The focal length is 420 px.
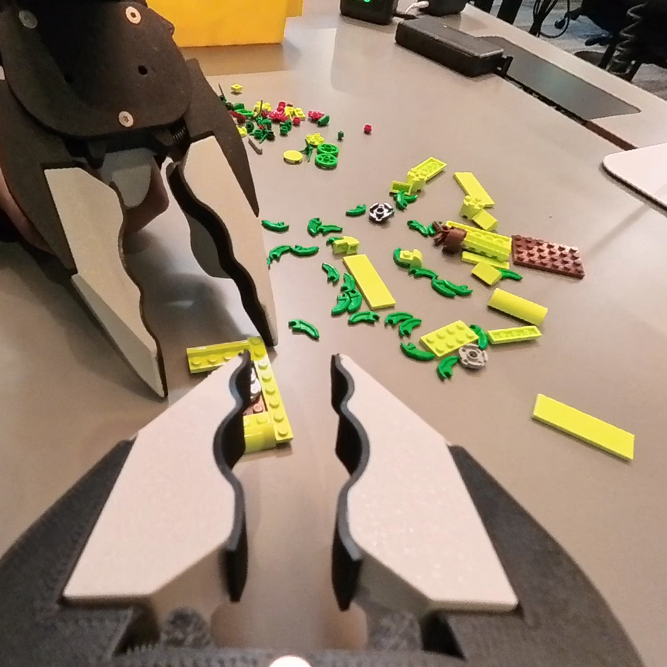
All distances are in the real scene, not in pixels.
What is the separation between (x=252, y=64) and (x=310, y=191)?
256 millimetres

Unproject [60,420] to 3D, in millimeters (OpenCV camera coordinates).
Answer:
(-126, 40, 177)

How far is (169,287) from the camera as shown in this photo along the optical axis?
0.249m

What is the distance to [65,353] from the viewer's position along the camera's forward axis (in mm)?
203

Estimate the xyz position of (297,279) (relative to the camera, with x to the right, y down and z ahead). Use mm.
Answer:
(-25, -31, 272)

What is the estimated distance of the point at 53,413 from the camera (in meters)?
0.179

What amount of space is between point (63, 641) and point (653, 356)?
1.052 ft

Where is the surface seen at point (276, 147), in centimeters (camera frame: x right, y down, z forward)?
(-5.3, -15.5, 38.7)

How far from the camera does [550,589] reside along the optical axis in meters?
0.063

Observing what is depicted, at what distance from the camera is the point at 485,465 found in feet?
0.656

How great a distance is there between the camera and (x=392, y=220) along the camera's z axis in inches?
13.19

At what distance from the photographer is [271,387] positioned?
20.2 centimetres

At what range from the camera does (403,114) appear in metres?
0.471

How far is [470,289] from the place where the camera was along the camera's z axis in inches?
11.49
